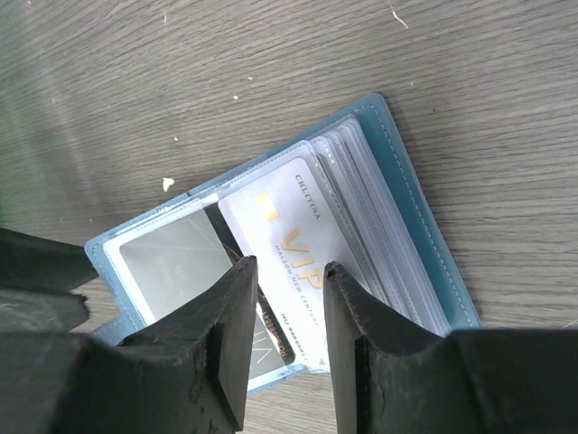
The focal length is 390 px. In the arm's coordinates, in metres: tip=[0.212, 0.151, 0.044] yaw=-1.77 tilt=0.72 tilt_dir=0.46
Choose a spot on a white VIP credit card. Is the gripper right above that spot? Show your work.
White VIP credit card: pixel (293, 226)
Going straight down, the gripper lands at: (301, 259)
Offset right in the picture ~ -0.003 m
Offset up in the picture ~ 0.015 m
Picture right, in the arm's axes = (cos(yaw), sin(yaw)) = (cos(-1.77), sin(-1.77)) = (-0.198, -0.980)
Picture up, in the arm's axes = (-sin(yaw), cos(yaw)) = (0.980, -0.198)
Move = offset right * picture right + offset up * picture up = -0.003 * (-0.198, -0.980) + 0.015 * (0.980, -0.198) = (0.015, 0.000) m
Target = tip + move = (0.212, 0.151) + (0.015, 0.000) = (0.227, 0.151) m
Distance to move = sqrt(0.015**2 + 0.000**2) = 0.015 m
Lined up (within 0.02 m)? 0.015 < 0.02, so yes
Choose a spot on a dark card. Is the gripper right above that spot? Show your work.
Dark card: pixel (273, 327)
Going straight down, the gripper lands at: (301, 259)
Offset right in the picture ~ -0.015 m
Offset up in the picture ~ -0.037 m
Picture right, in the arm's axes = (cos(yaw), sin(yaw)) = (cos(-1.77), sin(-1.77)) = (-0.198, -0.980)
Picture up, in the arm's axes = (-sin(yaw), cos(yaw)) = (0.980, -0.198)
Move = offset right * picture right + offset up * picture up = -0.015 * (-0.198, -0.980) + (-0.037) * (0.980, -0.198) = (-0.033, 0.022) m
Target = tip + move = (0.212, 0.151) + (-0.033, 0.022) = (0.179, 0.173) m
Distance to move = sqrt((-0.033)**2 + 0.022**2) = 0.040 m
Lined up (within 0.02 m)? 0.040 >= 0.02, so no
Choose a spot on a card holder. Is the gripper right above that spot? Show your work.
Card holder: pixel (407, 174)
Going straight down, the gripper lands at: (301, 259)
Offset right in the picture ~ 0.035 m
Offset up in the picture ~ 0.035 m
Picture right, in the arm's axes = (cos(yaw), sin(yaw)) = (cos(-1.77), sin(-1.77)) = (-0.198, -0.980)
Picture up, in the arm's axes = (-sin(yaw), cos(yaw)) = (0.980, -0.198)
Move = offset right * picture right + offset up * picture up = 0.035 * (-0.198, -0.980) + 0.035 * (0.980, -0.198) = (0.027, -0.041) m
Target = tip + move = (0.212, 0.151) + (0.027, -0.041) = (0.239, 0.110) m
Distance to move = sqrt(0.027**2 + (-0.041)**2) = 0.049 m
Lined up (within 0.02 m)? 0.049 >= 0.02, so no
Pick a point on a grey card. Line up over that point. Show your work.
Grey card: pixel (167, 262)
Going straight down, the gripper lands at: (301, 259)
Offset right in the picture ~ -0.063 m
Offset up in the picture ~ -0.010 m
Picture right, in the arm's axes = (cos(yaw), sin(yaw)) = (cos(-1.77), sin(-1.77)) = (-0.198, -0.980)
Picture up, in the arm's axes = (-sin(yaw), cos(yaw)) = (0.980, -0.198)
Move = offset right * picture right + offset up * picture up = -0.063 * (-0.198, -0.980) + (-0.010) * (0.980, -0.198) = (0.003, 0.064) m
Target = tip + move = (0.212, 0.151) + (0.003, 0.064) = (0.215, 0.215) m
Distance to move = sqrt(0.003**2 + 0.064**2) = 0.064 m
Lined up already (within 0.02 m)? 0.064 >= 0.02, so no
